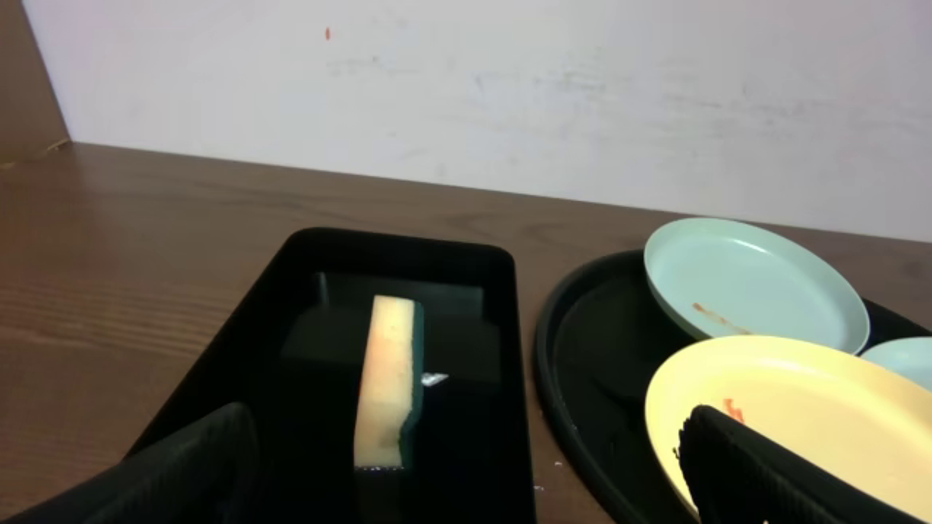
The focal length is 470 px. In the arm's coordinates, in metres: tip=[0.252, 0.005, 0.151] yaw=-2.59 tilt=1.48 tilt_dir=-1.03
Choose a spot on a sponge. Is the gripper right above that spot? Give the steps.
Sponge: pixel (393, 364)
Going straight down, the gripper lands: below the image
Gap right in the image ≈ -0.029 m
Gap up in the image ≈ 0.127 m
Image right, in the arm's axes = (cos(yaw), sin(yaw)) = (cos(-2.59), sin(-2.59)) = (-0.852, -0.524)
Image up, in the arm's axes = (-sin(yaw), cos(yaw)) = (0.524, -0.852)
Move = gap right × image right + gap up × image up = -0.029 × (-0.852, -0.524) + 0.127 × (0.524, -0.852) = (0.091, -0.093) m
Goal = tip + move = (0.252, 0.005) + (0.091, -0.093) = (0.343, -0.088) m
Distance to move = √(0.091² + (-0.093)²) = 0.130 m
Lined up (within 0.02 m)? 0.130 ≥ 0.02, so no
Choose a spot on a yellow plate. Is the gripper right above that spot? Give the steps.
Yellow plate: pixel (833, 406)
Going straight down, the gripper lands: below the image
Gap right in the image ≈ 0.252 m
Gap up in the image ≈ 0.146 m
Image right, in the arm's axes = (cos(yaw), sin(yaw)) = (cos(-2.59), sin(-2.59)) = (-0.852, -0.524)
Image up, in the arm's axes = (-sin(yaw), cos(yaw)) = (0.524, -0.852)
Move = gap right × image right + gap up × image up = 0.252 × (-0.852, -0.524) + 0.146 × (0.524, -0.852) = (-0.138, -0.256) m
Goal = tip + move = (0.252, 0.005) + (-0.138, -0.256) = (0.114, -0.251) m
Distance to move = √((-0.138)² + (-0.256)²) = 0.291 m
Lined up (within 0.02 m)? 0.291 ≥ 0.02, so no
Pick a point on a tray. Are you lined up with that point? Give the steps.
Tray: pixel (606, 336)
Going straight down, the gripper lands: below the image
Gap right in the image ≈ 0.128 m
Gap up in the image ≈ 0.230 m
Image right, in the arm's axes = (cos(yaw), sin(yaw)) = (cos(-2.59), sin(-2.59)) = (-0.852, -0.524)
Image up, in the arm's axes = (-sin(yaw), cos(yaw)) = (0.524, -0.852)
Move = gap right × image right + gap up × image up = 0.128 × (-0.852, -0.524) + 0.230 × (0.524, -0.852) = (0.011, -0.263) m
Goal = tip + move = (0.252, 0.005) + (0.011, -0.263) = (0.263, -0.258) m
Distance to move = √(0.011² + (-0.263)²) = 0.263 m
Lined up (within 0.02 m)? 0.263 ≥ 0.02, so no
